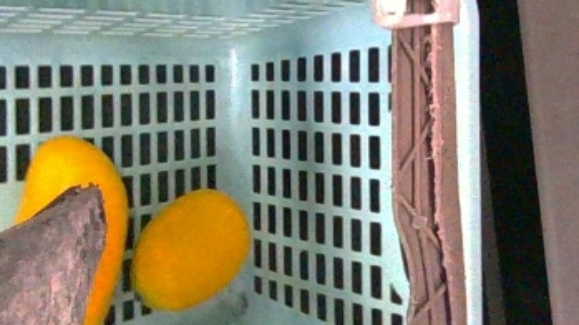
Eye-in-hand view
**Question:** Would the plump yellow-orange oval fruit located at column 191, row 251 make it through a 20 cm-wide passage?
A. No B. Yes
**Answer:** B. Yes

